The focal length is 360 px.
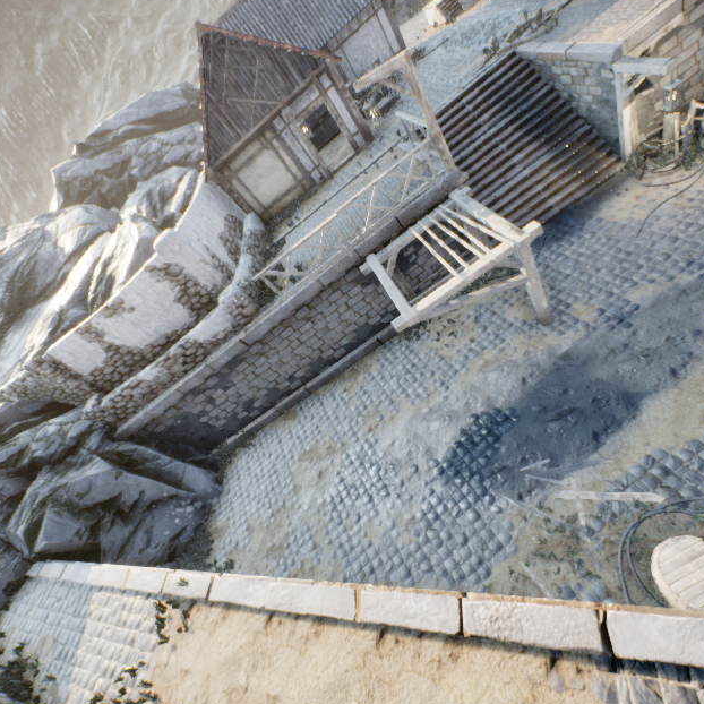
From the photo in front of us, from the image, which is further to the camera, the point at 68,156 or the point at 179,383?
the point at 68,156

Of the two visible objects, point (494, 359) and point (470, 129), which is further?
point (470, 129)

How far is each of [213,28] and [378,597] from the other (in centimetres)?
1473

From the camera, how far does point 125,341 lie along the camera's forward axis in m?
12.0

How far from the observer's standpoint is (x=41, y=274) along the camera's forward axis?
65.1ft

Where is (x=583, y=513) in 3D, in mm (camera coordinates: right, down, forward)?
(4384, 3056, 6799)

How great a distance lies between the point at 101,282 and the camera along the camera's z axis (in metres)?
15.9

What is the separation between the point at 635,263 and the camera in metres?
9.05

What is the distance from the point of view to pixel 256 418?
13550mm

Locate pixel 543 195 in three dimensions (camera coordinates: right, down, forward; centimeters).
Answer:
(606, -495, 1141)

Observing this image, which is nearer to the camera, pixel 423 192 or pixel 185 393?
pixel 423 192

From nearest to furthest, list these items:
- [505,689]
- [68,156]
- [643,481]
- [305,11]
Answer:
[505,689] < [643,481] < [305,11] < [68,156]

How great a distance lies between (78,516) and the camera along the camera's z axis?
10.8 m

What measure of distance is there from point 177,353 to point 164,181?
16.9 m

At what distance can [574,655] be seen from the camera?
359 cm

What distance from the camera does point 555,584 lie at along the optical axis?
630 cm

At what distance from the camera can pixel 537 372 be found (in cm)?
890

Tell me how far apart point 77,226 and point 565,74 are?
2453 cm

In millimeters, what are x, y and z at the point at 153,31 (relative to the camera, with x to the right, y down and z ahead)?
(-36259, -58563, 66852)

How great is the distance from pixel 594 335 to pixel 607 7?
379 inches

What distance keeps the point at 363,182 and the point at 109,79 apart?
83.3 m

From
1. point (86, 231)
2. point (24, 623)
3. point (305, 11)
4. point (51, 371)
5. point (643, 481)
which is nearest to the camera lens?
point (643, 481)

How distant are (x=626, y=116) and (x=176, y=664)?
1617cm
